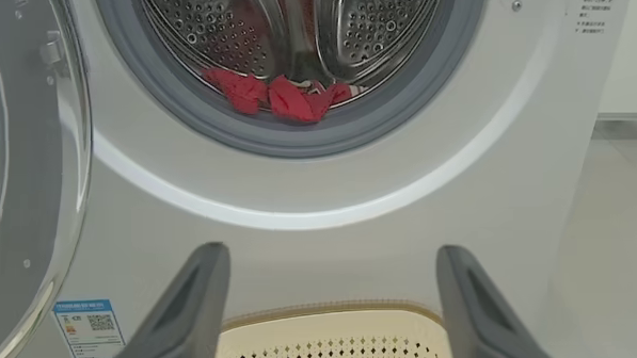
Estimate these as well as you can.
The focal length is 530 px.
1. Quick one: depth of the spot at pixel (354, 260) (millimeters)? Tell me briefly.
Somewhere near 542 millimetres.
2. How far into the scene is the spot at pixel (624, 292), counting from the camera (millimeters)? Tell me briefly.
About 738 millimetres.
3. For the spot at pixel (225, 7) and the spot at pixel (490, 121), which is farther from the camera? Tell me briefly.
Probably the spot at pixel (225, 7).
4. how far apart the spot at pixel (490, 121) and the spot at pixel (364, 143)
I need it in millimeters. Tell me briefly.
Best guess: 119 millimetres.
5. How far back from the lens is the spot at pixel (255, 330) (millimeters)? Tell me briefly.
Its depth is about 520 millimetres.
